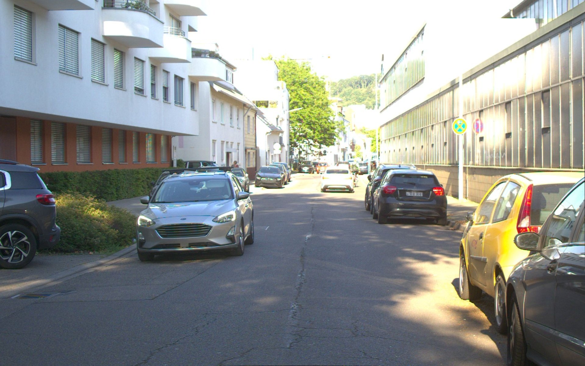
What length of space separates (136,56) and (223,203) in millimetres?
25619

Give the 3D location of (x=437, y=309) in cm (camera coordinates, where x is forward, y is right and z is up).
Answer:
(1142, 160, -141)

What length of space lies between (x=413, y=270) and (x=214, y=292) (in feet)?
12.3

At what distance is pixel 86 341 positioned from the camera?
964 centimetres

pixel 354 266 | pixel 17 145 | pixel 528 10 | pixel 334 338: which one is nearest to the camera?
pixel 334 338

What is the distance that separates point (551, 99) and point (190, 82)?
33070 mm

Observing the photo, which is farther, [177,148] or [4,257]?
[177,148]

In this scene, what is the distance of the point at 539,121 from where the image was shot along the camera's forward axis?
90.3 feet

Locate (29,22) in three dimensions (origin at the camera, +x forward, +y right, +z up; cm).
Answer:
(3024, -757, 452)

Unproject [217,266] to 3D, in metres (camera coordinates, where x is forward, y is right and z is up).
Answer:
(16.75, -1.17, -1.38)

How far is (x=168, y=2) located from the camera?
49807 millimetres

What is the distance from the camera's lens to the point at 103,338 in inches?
381

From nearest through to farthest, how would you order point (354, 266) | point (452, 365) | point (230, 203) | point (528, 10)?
1. point (452, 365)
2. point (354, 266)
3. point (230, 203)
4. point (528, 10)

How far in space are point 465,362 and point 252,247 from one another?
9879 millimetres

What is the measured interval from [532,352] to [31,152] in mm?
28972

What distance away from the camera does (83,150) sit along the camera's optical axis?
4036cm

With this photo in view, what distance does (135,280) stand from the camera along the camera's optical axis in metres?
15.1

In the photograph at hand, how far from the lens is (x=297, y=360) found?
8.23 m

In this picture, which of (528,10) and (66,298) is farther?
(528,10)

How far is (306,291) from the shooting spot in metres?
12.7

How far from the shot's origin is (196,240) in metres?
17.5

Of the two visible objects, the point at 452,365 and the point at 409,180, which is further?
the point at 409,180

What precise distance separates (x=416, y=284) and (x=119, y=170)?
101ft
